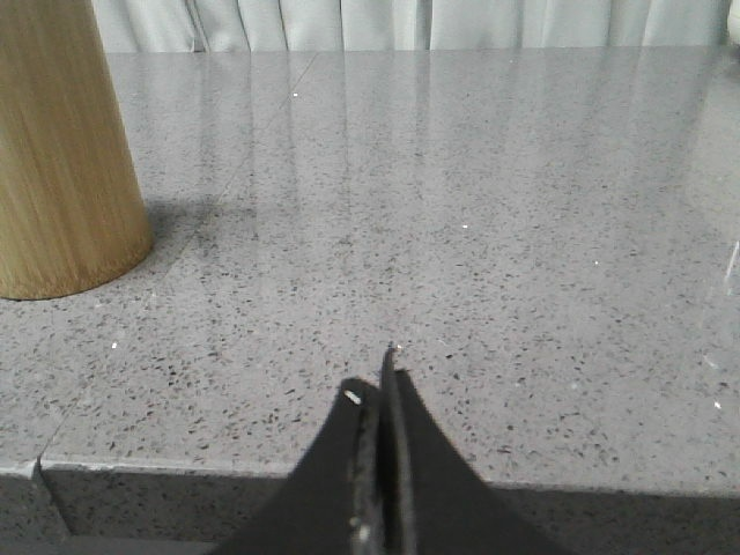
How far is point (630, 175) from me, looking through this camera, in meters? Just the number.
0.366
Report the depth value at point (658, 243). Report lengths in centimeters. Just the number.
29.2
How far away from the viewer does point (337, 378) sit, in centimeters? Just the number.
21.3
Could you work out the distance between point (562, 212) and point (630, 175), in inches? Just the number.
3.0
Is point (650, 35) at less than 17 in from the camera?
no
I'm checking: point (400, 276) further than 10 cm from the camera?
yes
